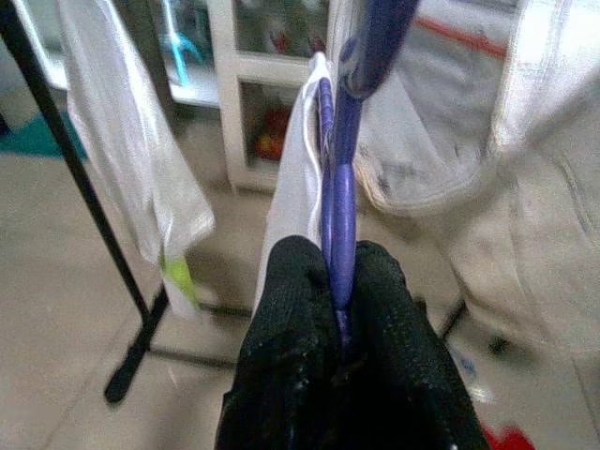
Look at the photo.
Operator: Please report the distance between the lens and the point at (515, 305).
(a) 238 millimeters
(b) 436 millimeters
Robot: (b) 436 millimeters
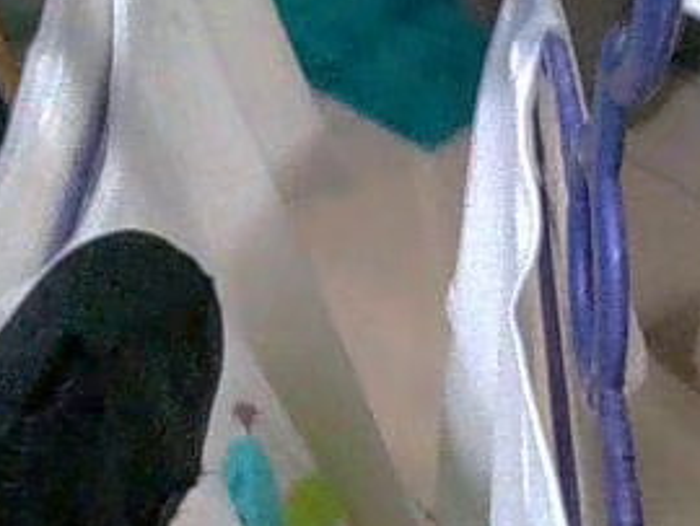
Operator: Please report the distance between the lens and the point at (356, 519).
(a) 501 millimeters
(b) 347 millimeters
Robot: (a) 501 millimeters
